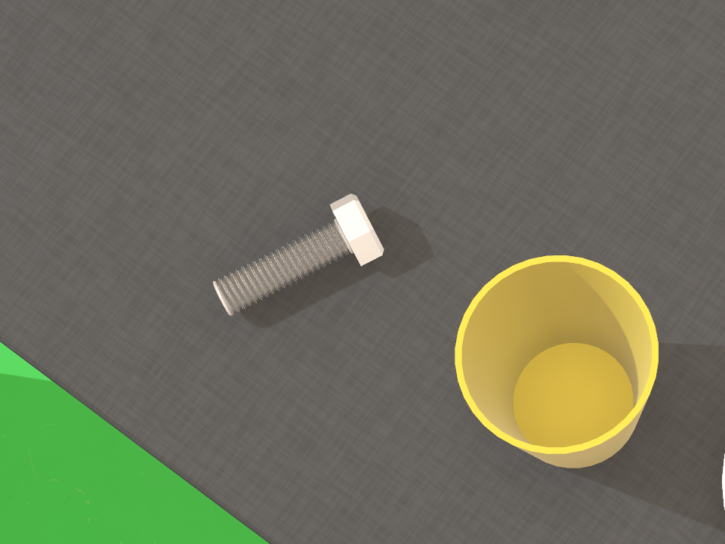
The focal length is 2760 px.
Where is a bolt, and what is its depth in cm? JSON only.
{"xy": [304, 256], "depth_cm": 135.8}
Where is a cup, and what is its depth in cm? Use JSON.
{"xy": [558, 359], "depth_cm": 134.5}
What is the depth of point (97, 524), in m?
2.018
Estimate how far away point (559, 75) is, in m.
1.387
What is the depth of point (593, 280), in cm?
126.4
